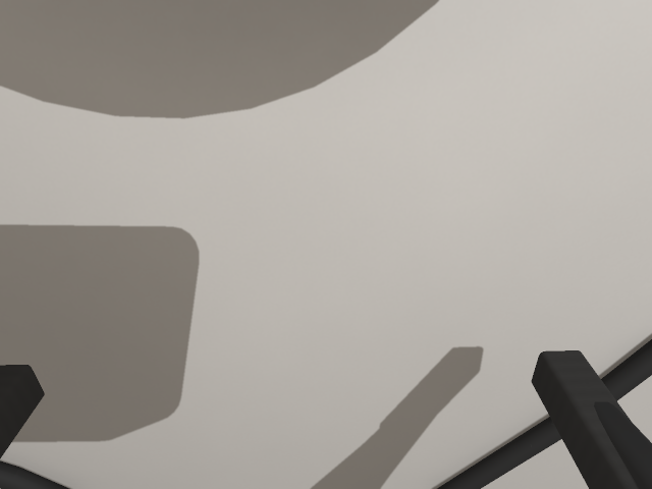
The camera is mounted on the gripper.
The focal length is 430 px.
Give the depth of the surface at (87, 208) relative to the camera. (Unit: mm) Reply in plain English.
From the lens, the surface at (87, 208) is about 94 millimetres away.

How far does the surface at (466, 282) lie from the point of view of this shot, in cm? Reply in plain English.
Measured from the camera, the surface at (466, 282) is 10.8 centimetres away.

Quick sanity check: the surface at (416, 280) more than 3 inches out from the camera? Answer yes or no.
Yes

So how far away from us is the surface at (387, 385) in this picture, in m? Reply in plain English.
Along the camera's viewing axis, the surface at (387, 385) is 0.123 metres out.

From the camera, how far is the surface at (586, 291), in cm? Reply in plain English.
The distance between the lens and the surface at (586, 291) is 11.1 centimetres.

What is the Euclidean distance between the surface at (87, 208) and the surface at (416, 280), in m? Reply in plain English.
The direct distance between the surface at (87, 208) and the surface at (416, 280) works out to 0.077 metres.

